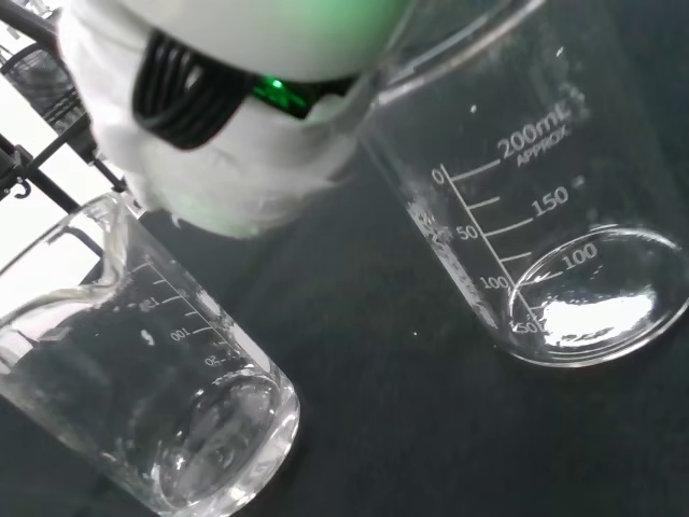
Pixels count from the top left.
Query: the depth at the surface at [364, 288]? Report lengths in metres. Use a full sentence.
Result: Along the camera's viewing axis, the surface at [364, 288] is 0.286 m out.
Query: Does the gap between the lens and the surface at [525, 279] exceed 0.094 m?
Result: Yes.
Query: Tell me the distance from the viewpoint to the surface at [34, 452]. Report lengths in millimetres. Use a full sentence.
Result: Measured from the camera, the surface at [34, 452] is 344 mm away.
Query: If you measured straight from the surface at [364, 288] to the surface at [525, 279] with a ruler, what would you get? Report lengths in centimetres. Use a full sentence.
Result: In the real scene, the surface at [364, 288] and the surface at [525, 279] are separated by 11.6 cm, point to point.
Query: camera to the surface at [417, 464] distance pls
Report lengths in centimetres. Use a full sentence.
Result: The surface at [417, 464] lies at roughly 19.6 cm from the camera.
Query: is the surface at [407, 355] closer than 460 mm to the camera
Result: Yes.
